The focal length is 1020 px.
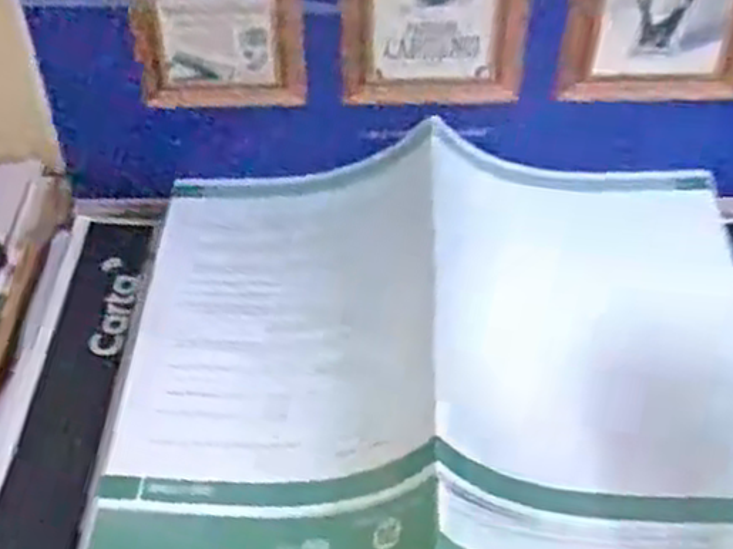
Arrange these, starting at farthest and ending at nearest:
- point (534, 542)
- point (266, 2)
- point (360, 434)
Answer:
point (266, 2)
point (360, 434)
point (534, 542)

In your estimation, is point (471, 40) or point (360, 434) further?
point (471, 40)

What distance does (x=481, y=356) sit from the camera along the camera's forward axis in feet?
2.299

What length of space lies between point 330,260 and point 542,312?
0.154 metres

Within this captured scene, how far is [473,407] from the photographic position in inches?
26.29

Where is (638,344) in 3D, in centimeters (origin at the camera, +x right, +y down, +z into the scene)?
(18.1, 4.9, 71.8)

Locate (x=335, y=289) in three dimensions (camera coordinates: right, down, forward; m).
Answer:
(-0.023, 0.011, 0.742)

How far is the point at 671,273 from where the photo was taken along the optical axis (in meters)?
0.761

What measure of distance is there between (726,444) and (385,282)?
24.7 cm

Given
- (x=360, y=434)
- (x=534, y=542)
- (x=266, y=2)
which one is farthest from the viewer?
(x=266, y=2)

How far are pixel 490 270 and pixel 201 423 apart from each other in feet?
0.769

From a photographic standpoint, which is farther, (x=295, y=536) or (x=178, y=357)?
(x=178, y=357)

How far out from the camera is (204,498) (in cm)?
61.2

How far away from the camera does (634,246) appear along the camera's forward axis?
775mm

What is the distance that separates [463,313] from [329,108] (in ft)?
0.620

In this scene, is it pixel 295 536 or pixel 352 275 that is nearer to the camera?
pixel 295 536

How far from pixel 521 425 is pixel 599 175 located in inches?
9.53

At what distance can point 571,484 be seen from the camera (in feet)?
2.057

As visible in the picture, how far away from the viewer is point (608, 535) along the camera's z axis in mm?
572

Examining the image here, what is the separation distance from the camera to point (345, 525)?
579 mm

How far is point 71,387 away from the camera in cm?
72.6

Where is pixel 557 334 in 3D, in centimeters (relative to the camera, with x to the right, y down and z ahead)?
(12.9, 4.3, 72.2)

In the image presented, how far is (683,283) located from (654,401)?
0.113m
